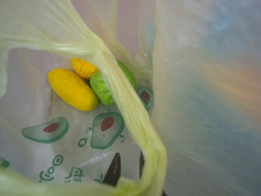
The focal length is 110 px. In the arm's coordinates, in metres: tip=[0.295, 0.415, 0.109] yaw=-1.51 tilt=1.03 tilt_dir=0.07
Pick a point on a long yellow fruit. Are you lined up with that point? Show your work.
Long yellow fruit: pixel (73, 90)
Going straight down, the gripper lands at: (129, 163)
Offset right in the image: about -0.098 m
Offset up in the image: about 0.105 m
Image right, in the arm's axes = (cos(yaw), sin(yaw)) = (cos(-1.51), sin(-1.51)) = (0.061, -0.998)
Image up, in the arm's axes = (-sin(yaw), cos(yaw)) = (0.998, 0.061)
Move = offset right * image right + offset up * image up = -0.098 * (0.061, -0.998) + 0.105 * (0.998, 0.061) = (0.099, 0.104) m
Goal = tip + move = (0.295, 0.415) + (0.099, 0.104) = (0.394, 0.519) m
Distance to move = sqrt(0.099^2 + 0.104^2) = 0.144 m
Lined up (within 0.02 m)? 0.144 >= 0.02, so no
